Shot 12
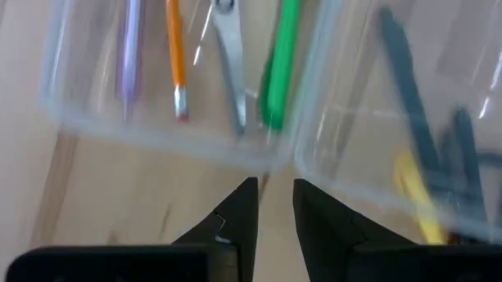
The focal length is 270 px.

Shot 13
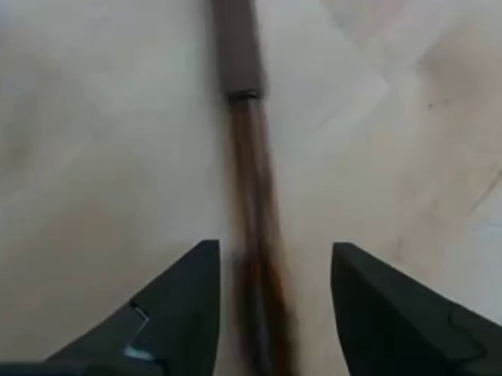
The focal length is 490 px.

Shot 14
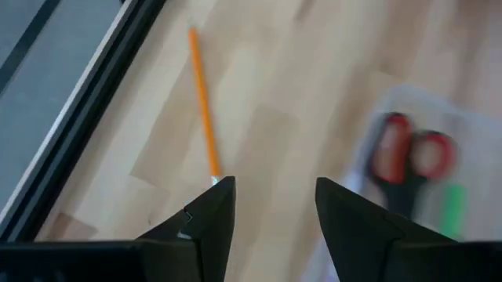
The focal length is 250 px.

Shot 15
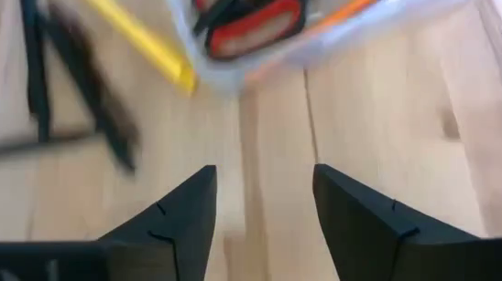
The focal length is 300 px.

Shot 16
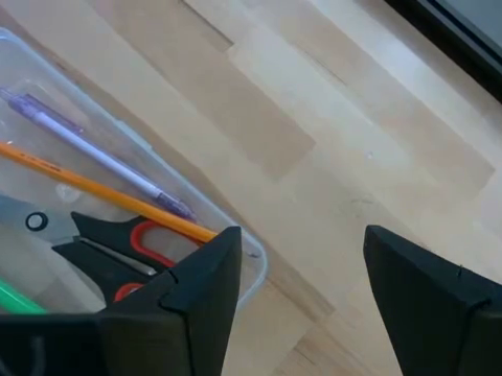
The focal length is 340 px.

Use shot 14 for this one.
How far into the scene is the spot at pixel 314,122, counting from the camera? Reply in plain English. The image puts the spot at pixel 314,122 at a depth of 25.0 centimeters.
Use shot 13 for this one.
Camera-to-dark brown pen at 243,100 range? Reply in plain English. The dark brown pen at 243,100 lies at roughly 12.5 centimeters from the camera.
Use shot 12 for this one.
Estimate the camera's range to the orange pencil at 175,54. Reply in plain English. The estimated depth of the orange pencil at 175,54 from the camera is 15.6 centimeters.
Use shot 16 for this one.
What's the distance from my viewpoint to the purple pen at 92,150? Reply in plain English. The estimated depth of the purple pen at 92,150 from the camera is 22.5 centimeters.
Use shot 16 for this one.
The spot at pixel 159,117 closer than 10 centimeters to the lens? No
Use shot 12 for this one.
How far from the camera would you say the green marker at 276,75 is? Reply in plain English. The image puts the green marker at 276,75 at a depth of 15.4 centimeters.
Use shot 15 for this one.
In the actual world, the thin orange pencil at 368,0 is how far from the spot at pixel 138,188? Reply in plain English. The vector from the thin orange pencil at 368,0 to the spot at pixel 138,188 has a length of 19.2 centimeters.
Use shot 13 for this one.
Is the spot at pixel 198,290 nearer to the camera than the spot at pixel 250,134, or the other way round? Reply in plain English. From the camera's viewpoint, the closer of the spot at pixel 250,134 and the spot at pixel 198,290 is the spot at pixel 198,290.
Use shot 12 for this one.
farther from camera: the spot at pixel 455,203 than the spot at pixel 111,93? Yes
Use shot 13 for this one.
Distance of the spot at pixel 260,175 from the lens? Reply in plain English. The camera sees the spot at pixel 260,175 at a depth of 12.4 centimeters.
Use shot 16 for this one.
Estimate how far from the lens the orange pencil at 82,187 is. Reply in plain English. The camera sees the orange pencil at 82,187 at a depth of 21.5 centimeters.
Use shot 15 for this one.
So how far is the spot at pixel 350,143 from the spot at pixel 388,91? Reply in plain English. Measured in 3D, the distance from the spot at pixel 350,143 to the spot at pixel 388,91 is 4.3 centimeters.
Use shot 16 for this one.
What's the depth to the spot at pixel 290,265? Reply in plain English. Looking through the camera, the spot at pixel 290,265 is about 21.5 centimeters away.
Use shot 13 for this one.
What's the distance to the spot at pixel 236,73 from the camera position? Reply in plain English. The spot at pixel 236,73 sits 12.4 centimeters from the camera.
